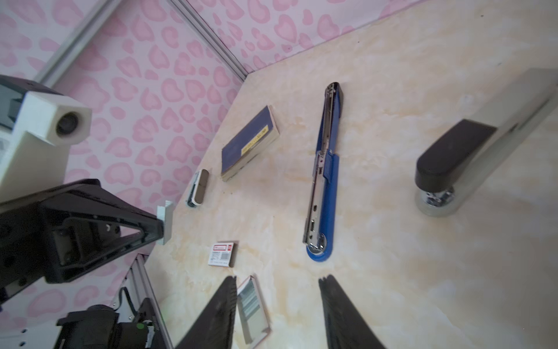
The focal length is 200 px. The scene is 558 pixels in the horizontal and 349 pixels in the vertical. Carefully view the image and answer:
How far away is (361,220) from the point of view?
0.821 ft

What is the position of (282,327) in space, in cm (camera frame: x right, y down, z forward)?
(0.7, 18.6, 25.4)

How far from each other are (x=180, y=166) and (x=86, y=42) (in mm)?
385

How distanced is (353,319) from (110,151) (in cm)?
74.6

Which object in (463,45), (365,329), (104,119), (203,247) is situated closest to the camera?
(365,329)

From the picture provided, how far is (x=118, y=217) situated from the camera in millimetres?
160

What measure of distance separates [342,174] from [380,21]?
1.072 feet

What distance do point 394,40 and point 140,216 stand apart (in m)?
0.46

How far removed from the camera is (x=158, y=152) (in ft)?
2.18

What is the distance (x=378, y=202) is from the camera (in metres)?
0.25

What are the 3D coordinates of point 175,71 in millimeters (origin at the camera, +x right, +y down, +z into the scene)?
(-347, -328, 664)

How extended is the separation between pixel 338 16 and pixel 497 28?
31.2cm

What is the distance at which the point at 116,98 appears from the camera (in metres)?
0.58

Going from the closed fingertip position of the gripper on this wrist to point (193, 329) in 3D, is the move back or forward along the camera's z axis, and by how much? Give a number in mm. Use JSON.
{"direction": "back", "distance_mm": 31}

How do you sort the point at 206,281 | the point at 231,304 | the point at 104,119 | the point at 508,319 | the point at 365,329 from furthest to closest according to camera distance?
the point at 104,119
the point at 206,281
the point at 508,319
the point at 231,304
the point at 365,329

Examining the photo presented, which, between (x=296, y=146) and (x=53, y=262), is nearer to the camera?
(x=53, y=262)

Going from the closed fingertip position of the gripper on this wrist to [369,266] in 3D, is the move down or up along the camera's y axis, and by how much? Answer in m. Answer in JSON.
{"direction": "down", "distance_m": 0.048}

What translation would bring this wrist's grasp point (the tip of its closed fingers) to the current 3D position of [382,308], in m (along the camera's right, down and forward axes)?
(0.108, 0.077, 0.104)

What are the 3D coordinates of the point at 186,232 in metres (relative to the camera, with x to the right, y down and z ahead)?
(-0.240, 0.143, 0.517)

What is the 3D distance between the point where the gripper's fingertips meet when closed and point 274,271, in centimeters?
22.2

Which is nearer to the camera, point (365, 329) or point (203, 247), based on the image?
point (365, 329)

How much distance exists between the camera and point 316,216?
10.43 inches

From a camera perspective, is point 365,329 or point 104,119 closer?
point 365,329

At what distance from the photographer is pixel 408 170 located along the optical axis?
241mm

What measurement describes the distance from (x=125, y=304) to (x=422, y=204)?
0.74 metres

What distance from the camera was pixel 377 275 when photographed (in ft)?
0.70

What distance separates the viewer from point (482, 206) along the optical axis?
18.5 centimetres
